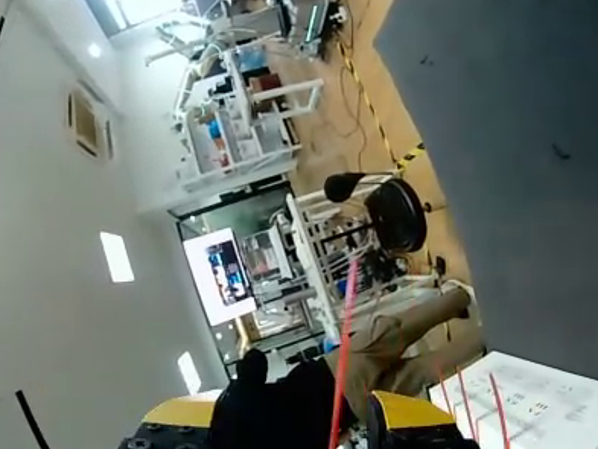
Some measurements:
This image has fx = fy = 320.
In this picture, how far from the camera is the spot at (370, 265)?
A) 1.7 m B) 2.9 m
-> B
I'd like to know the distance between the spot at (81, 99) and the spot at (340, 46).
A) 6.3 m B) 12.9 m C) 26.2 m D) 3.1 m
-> D
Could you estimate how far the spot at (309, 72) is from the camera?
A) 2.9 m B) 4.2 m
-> A
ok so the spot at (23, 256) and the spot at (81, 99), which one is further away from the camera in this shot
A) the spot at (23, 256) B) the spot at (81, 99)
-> B
